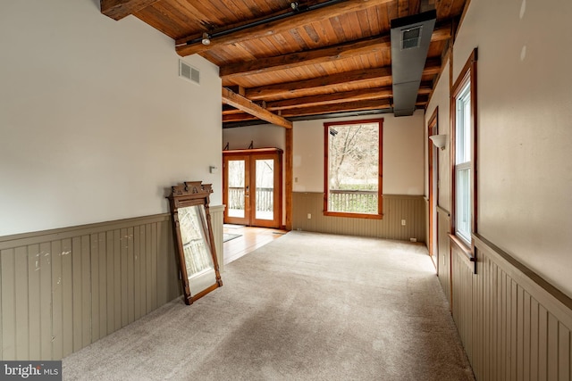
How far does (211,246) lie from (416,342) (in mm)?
2409

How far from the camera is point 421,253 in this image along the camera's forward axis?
4820 millimetres

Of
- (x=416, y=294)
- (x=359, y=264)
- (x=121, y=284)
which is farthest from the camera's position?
(x=359, y=264)

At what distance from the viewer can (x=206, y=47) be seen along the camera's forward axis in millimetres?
2869

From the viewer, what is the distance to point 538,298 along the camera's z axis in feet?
3.40

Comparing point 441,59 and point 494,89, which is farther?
point 441,59

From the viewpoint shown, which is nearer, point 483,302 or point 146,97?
point 483,302

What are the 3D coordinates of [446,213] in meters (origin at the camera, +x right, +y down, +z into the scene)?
(1.81, 0.26, 3.01)

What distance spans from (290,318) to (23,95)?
8.95ft

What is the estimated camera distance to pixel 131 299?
99.7 inches

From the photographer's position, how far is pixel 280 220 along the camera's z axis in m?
7.13

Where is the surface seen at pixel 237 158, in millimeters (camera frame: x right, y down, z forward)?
(-1359, -898, 7465)

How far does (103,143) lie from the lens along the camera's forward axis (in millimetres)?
2281

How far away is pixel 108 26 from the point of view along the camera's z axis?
2.31 m

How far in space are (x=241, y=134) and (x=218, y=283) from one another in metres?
5.04

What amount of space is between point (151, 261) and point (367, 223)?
4.74 meters

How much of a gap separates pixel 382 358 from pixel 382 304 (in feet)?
2.96

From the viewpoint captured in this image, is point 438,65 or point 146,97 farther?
point 438,65

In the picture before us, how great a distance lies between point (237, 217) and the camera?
7.63 meters

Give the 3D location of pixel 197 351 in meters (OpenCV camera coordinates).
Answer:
(-0.69, 1.27, 2.11)

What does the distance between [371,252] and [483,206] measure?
3.25 metres

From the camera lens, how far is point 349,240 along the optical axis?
5.82m

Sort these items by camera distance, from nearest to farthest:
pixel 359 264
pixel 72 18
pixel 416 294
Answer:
pixel 72 18
pixel 416 294
pixel 359 264
